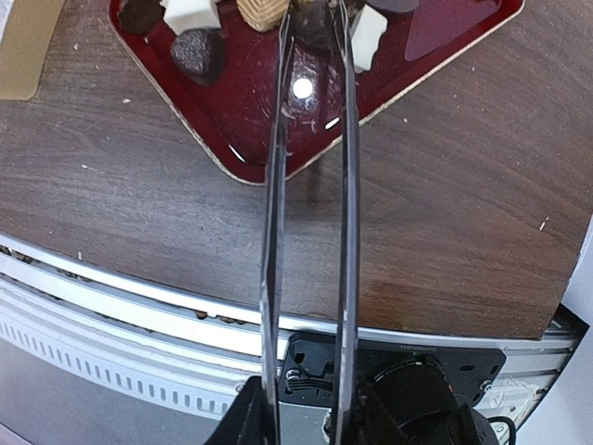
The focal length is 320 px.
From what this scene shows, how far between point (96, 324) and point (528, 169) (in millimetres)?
360

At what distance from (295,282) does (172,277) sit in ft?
0.278

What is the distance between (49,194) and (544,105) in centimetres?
37.7

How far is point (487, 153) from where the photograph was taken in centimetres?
18.5

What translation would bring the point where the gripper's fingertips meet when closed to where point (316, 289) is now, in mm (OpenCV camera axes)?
(9, -8, 116)

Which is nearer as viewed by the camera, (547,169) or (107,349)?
(547,169)

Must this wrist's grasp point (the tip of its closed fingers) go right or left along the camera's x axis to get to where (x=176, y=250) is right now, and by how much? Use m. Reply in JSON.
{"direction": "left", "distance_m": 0.084}

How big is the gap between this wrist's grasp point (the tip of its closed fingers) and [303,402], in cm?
16.6

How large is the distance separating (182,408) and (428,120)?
0.986 feet

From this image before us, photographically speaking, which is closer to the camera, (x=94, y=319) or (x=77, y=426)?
(x=94, y=319)

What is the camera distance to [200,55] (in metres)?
0.149

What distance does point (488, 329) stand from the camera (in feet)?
0.738

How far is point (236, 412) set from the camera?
0.069 metres

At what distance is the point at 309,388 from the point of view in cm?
22.4

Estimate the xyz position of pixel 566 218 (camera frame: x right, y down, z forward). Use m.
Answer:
(0.226, -0.001, 0.201)

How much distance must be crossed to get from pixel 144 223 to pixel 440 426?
0.708ft

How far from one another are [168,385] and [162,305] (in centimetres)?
8.1

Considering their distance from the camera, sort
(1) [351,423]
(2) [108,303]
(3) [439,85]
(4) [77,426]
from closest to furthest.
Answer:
(1) [351,423]
(3) [439,85]
(2) [108,303]
(4) [77,426]

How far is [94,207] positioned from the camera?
7.38 inches

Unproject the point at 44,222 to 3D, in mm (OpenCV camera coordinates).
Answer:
(-200, 2, 188)

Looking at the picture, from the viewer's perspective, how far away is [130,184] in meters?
0.185

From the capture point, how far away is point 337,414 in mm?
73

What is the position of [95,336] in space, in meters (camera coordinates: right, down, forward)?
(-0.172, 0.098, 0.213)

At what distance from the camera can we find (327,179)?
188mm

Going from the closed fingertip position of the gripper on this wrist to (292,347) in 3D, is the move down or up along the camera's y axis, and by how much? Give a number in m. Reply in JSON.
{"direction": "down", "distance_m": 0.037}

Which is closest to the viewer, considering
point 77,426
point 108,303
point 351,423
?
point 351,423

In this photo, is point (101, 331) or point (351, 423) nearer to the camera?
point (351, 423)
